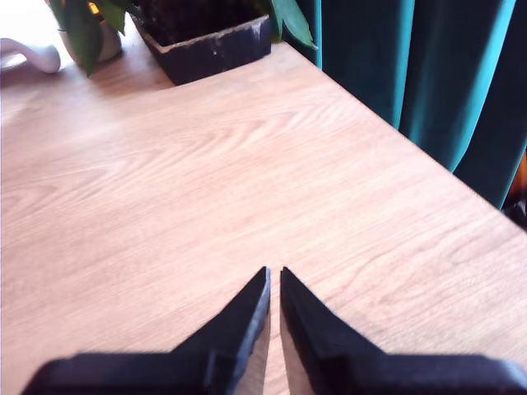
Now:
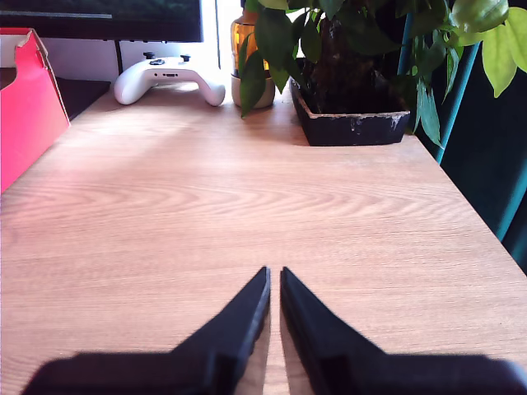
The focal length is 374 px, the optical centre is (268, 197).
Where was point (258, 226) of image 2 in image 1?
[137, 196]
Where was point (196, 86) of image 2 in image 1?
[23, 57]
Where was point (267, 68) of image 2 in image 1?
[96, 11]
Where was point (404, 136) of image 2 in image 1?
[273, 45]
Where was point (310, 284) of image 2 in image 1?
[211, 239]
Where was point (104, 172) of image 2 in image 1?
out of view
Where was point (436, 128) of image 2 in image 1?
[304, 28]
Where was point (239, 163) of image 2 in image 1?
[97, 131]
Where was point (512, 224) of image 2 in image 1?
[404, 104]
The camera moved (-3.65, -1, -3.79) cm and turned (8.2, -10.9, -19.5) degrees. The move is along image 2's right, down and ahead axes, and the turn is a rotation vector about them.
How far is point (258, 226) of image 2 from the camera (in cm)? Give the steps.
Match in image 1: (137, 196)
Lens distortion: small
With the camera's turn undone = (137, 196) rotated by (-8.2, 10.9, 19.5) degrees = (210, 218)
Disparity in x = 210 - 258 = -48 px
Pixels from centre = 210 - 268 = -58 px
Depth = (focal length · move right - pixels from centre · move ahead) / disparity = (374 · (-3.65) - (-58) · (-3.79)) / (-48) = (-1365.1 - 219.82) / (-48) = -1584.92 / (-48) = 33.0 cm
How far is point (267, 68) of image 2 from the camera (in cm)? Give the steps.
Match in image 1: (96, 11)
Lens distortion: small
With the camera's turn undone = (96, 11) rotated by (-8.2, 10.9, 19.5) degrees = (237, 51)
Disparity in x = 237 - 267 = -30 px
Pixels from centre = 237 - 268 = -31 px
Depth = (focal length · move right - pixels from centre · move ahead) / disparity = (374 · (-3.65) - (-31) · (-3.79)) / (-30) = (-1365.1 - 117.49) / (-30) = -1482.59 / (-30) = 49.4 cm
